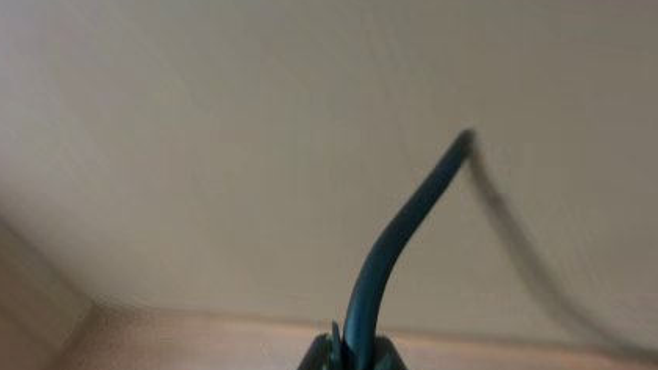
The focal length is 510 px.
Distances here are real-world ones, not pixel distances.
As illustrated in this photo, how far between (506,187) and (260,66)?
25.6cm

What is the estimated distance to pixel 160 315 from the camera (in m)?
0.994

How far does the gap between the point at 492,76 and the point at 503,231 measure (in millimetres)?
184

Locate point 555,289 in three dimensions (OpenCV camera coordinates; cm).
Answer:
(24.9, 11.4, 54.6)

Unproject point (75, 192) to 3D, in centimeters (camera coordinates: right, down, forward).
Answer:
(-37.8, 1.0, 78.1)

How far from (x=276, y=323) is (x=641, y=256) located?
0.564 metres

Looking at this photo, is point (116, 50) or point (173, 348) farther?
point (173, 348)

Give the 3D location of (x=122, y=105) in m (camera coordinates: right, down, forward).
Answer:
(-0.235, -0.091, 0.593)

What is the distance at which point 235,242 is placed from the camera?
2.360 ft

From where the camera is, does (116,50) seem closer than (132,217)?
Yes

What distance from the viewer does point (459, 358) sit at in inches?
26.21

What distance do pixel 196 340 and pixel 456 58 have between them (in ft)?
2.320

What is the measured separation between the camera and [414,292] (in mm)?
647

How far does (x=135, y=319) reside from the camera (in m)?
1.018

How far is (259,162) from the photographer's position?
576 millimetres

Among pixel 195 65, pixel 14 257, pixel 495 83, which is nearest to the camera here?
pixel 495 83

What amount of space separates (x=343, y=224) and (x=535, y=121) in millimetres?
264

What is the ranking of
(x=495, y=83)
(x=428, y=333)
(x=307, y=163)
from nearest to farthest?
(x=495, y=83), (x=307, y=163), (x=428, y=333)

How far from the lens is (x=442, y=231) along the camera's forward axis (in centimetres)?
54.6

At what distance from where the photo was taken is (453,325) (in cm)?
66.7

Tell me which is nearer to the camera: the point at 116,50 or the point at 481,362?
the point at 116,50

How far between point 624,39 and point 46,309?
107.3cm

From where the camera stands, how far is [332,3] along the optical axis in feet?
1.322
